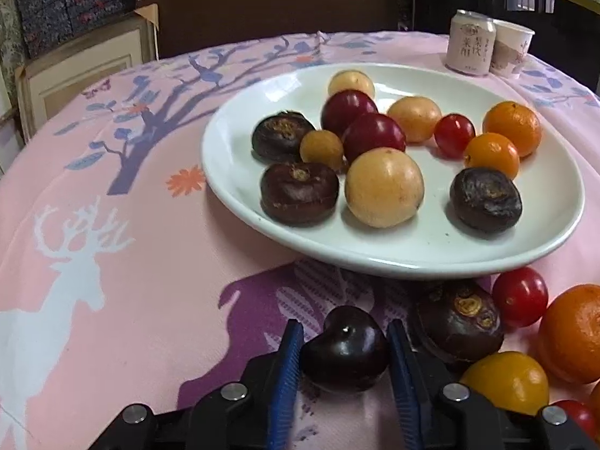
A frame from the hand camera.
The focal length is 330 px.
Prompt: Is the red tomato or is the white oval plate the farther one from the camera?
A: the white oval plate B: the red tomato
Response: A

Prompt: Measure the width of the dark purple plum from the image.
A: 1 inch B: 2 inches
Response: A

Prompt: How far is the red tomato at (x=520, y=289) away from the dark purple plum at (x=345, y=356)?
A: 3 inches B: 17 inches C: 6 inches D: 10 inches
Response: A

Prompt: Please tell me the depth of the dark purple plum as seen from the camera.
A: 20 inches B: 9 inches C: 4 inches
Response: C

